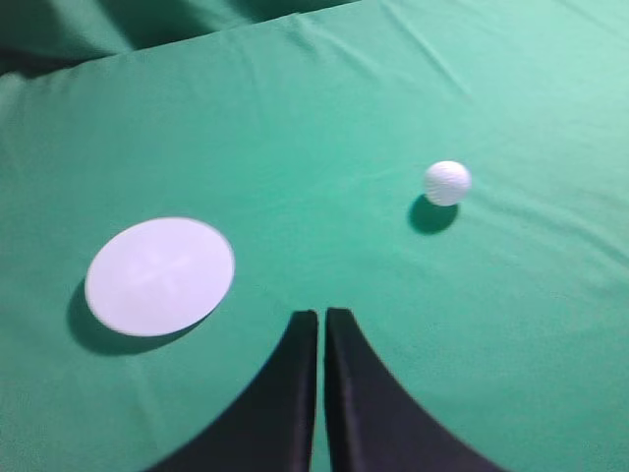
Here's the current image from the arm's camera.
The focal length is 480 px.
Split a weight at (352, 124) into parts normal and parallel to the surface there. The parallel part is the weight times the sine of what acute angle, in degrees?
0

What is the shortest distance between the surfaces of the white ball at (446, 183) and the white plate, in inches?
7.0

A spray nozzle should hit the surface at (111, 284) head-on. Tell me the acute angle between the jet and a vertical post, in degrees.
9

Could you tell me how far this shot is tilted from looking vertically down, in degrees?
40

